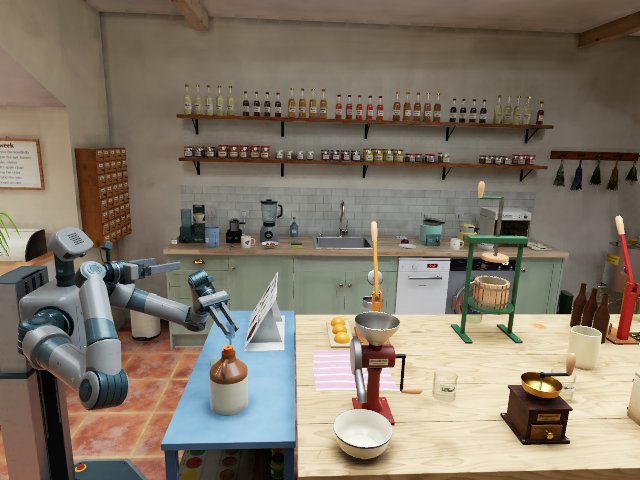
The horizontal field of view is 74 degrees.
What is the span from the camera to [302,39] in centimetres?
372.2

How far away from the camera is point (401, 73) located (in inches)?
151.09

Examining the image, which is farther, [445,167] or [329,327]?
[445,167]

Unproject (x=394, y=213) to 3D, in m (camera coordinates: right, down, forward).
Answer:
(0.718, -0.256, 4.120)

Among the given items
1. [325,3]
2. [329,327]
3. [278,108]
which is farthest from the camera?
[278,108]

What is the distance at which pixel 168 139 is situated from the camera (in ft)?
12.60

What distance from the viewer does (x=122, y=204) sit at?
3733mm

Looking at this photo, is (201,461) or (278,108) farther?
(278,108)

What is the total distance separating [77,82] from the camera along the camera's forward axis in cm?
322.8

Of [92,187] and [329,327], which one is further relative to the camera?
[92,187]

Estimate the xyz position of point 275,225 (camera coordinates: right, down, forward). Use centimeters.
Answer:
(-42.4, -13.8, 407.4)

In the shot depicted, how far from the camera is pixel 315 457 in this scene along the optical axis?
121.3cm

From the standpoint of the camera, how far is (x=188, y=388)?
5.659 feet

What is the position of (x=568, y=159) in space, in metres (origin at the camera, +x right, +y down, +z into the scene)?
(2.382, -0.771, 4.095)

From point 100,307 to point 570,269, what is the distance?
4493mm

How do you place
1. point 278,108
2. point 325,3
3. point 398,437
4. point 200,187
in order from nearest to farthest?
point 398,437
point 325,3
point 278,108
point 200,187

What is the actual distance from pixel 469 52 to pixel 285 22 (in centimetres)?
165.7

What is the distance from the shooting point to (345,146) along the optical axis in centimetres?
395.1

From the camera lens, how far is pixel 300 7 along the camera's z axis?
332.9cm

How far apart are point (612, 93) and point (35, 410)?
4.92 m

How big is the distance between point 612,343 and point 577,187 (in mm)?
2551

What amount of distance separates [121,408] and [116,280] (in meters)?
1.99

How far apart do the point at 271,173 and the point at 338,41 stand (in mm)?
1297
